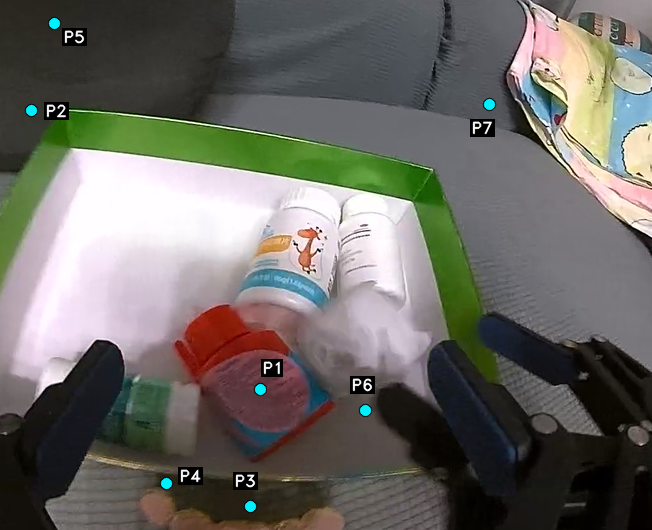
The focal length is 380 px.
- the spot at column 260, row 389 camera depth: 0.178 m
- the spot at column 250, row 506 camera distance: 0.170 m
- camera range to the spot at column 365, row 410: 0.221 m
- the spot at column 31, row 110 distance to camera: 0.201 m
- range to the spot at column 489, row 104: 0.548 m
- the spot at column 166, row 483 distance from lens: 0.163 m
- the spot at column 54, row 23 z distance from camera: 0.190 m
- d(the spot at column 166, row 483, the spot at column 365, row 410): 0.123 m
